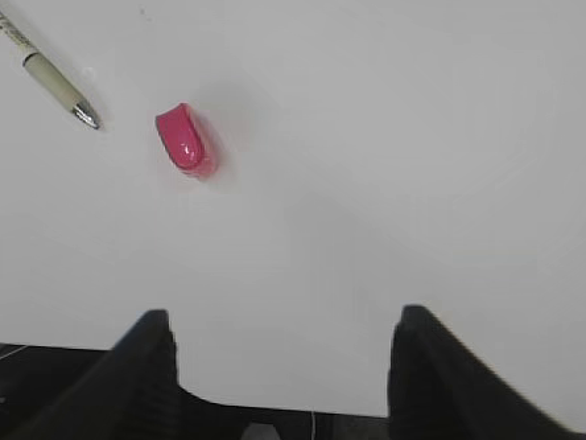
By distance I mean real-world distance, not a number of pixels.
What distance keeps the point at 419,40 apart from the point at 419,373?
28.8 centimetres

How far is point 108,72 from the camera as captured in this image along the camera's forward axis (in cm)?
36.9

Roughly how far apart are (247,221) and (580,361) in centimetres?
19.2

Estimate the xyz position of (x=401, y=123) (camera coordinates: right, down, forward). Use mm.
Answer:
(60, -53, 357)

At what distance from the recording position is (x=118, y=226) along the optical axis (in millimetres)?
367

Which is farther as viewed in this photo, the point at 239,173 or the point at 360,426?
the point at 360,426

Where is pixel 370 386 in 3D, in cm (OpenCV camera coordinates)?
(4.2, 9.0, 35.6)

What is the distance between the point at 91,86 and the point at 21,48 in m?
0.043

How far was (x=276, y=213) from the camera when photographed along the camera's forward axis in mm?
361

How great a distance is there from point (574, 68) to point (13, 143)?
0.316 metres

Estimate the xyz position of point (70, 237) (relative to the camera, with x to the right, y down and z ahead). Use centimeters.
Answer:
(-12.6, 1.0, 36.9)

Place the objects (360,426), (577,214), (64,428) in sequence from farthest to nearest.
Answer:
1. (360,426)
2. (577,214)
3. (64,428)

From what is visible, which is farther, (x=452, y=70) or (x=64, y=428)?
(x=452, y=70)

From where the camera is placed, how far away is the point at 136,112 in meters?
0.367

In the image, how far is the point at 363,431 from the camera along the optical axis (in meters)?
1.174

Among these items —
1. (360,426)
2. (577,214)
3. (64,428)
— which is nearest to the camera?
(64,428)

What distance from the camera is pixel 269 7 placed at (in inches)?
14.30

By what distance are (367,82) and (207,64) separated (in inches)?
3.59

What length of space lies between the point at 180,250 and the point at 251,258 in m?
0.041

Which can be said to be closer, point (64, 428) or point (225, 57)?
point (64, 428)

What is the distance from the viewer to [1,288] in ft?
1.217

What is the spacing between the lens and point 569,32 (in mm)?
351

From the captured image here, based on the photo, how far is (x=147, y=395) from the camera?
0.096 m
